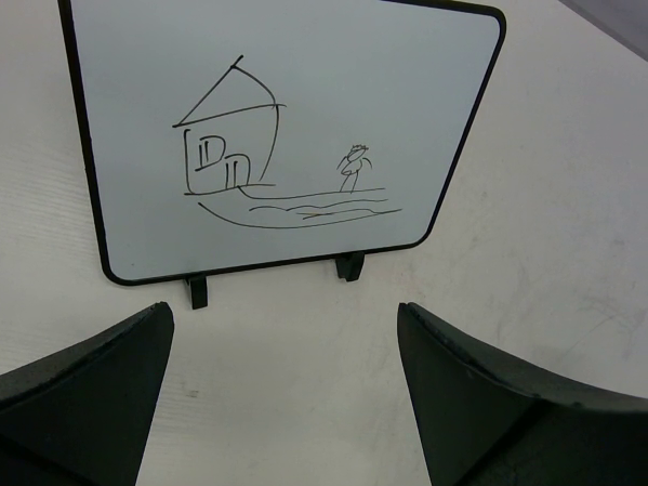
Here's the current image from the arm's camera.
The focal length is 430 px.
> To drop the drawing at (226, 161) out of the shot soonest, which way should the camera pan, right or left?
1. left
2. right
2.
> To push the drawing away from the gripper, which side of it should your hand go on, right or left, as seen from the camera?
1. left
2. right
2.
